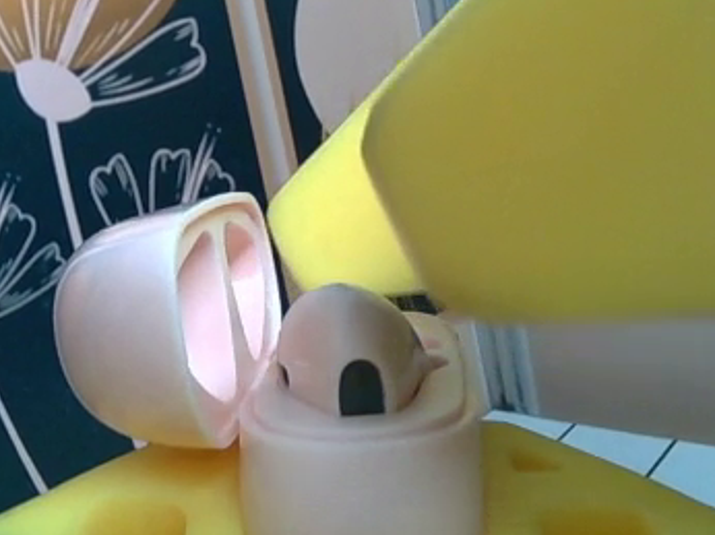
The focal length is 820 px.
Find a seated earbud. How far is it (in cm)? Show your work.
Location: (352, 356)
Endpoints: (296, 302), (401, 407)
Span in pixels = √((401 - 296)² + (407 - 302)²) = 148 px
True span ≈ 1.3 cm
Depth = focal length × true span / span in pixels = 820 × 1.3 / 148 = 7.2 cm
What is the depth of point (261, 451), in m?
0.062
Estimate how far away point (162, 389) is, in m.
0.069
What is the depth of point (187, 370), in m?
0.068
